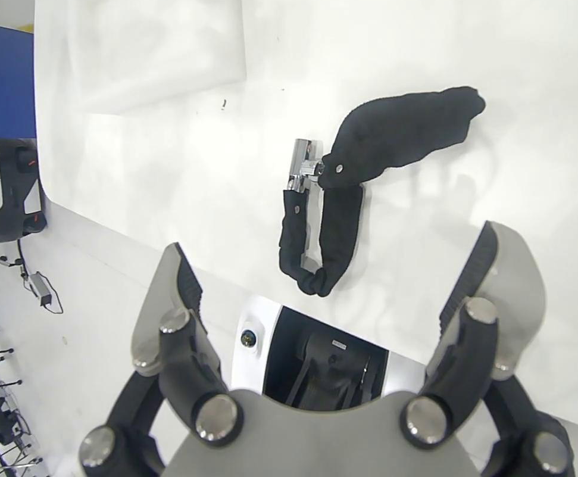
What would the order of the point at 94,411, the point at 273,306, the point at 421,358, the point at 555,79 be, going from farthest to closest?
1. the point at 94,411
2. the point at 273,306
3. the point at 421,358
4. the point at 555,79

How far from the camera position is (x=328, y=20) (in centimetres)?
23.7

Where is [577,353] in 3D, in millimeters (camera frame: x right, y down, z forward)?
(225, 91, 194)

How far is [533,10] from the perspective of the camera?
0.531 ft

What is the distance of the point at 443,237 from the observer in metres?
0.23

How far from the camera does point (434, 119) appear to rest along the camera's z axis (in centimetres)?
17.1

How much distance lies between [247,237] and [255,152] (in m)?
0.10

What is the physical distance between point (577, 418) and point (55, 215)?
299.5 cm

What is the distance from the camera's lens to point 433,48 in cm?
20.0

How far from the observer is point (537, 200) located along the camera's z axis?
0.19m

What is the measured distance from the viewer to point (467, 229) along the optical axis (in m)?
0.22

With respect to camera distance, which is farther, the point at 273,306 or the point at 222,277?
the point at 273,306

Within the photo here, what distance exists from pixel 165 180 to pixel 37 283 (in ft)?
10.69

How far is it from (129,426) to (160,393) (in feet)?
0.04

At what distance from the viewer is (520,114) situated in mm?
181

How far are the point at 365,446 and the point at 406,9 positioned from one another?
280mm

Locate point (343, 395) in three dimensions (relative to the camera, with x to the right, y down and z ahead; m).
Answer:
(0.159, 0.422, 0.773)

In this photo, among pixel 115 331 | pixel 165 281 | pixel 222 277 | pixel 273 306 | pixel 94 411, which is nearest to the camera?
pixel 165 281

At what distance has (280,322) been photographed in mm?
763

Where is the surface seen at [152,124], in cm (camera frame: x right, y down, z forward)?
(-17.5, -15.2, 38.4)

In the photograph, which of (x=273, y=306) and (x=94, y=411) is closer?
(x=273, y=306)

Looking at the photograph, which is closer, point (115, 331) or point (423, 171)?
point (423, 171)

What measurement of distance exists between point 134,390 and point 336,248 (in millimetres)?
200
